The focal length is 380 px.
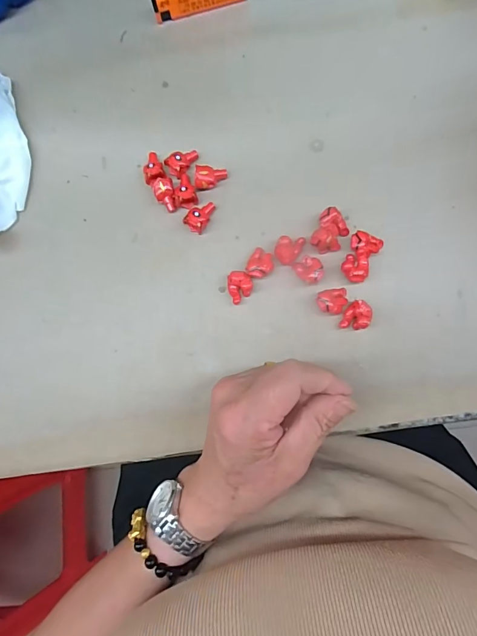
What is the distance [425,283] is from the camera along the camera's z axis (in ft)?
0.912

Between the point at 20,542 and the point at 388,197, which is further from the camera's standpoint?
the point at 20,542

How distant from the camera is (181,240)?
30.0 cm

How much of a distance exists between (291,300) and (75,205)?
0.622 ft

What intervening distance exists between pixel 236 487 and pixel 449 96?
1.047ft

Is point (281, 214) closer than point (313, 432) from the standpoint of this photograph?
No

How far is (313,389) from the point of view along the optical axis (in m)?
0.213

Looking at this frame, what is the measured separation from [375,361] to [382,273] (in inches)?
2.57

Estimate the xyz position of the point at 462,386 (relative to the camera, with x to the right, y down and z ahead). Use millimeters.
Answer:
(162, 49, 278)

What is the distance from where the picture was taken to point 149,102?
0.320 meters

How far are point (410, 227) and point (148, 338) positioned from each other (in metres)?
0.214

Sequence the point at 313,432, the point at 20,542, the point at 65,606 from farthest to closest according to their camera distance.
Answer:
the point at 20,542, the point at 65,606, the point at 313,432

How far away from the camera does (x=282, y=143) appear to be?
305 mm

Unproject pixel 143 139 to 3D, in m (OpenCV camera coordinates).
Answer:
(-0.078, -0.146, 0.314)

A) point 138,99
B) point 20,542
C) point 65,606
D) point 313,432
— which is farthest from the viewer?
point 20,542

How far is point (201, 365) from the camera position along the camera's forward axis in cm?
28.6

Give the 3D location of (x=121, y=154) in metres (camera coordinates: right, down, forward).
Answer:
(-0.096, -0.134, 0.315)

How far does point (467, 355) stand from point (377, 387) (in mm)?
69

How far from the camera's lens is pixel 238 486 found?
0.227m

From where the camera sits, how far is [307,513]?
0.276 meters

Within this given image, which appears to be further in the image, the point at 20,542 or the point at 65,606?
the point at 20,542

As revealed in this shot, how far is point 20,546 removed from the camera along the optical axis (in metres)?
1.013

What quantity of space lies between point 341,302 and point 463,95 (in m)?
0.184
